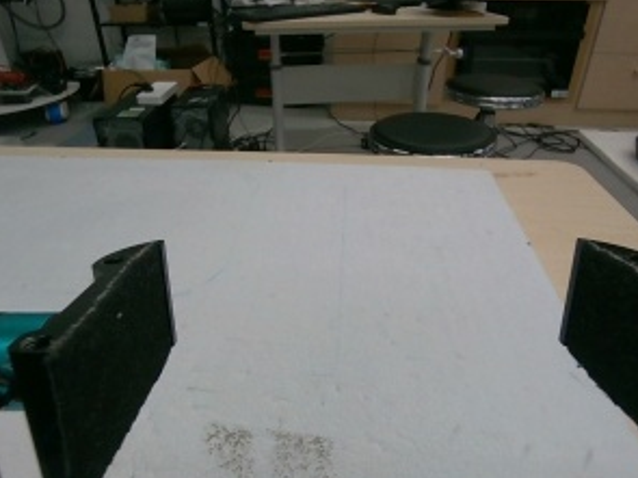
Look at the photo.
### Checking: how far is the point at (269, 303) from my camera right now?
257 mm

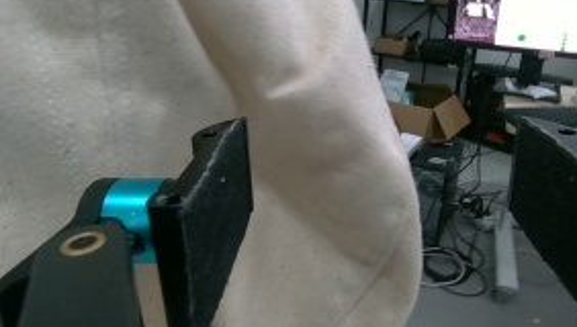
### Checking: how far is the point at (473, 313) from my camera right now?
1456 mm

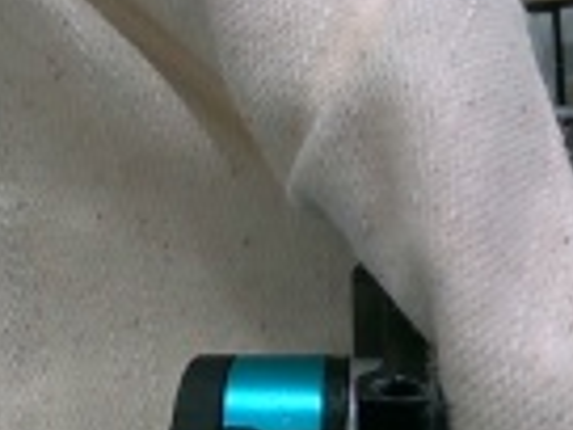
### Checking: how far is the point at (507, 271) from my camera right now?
85 mm

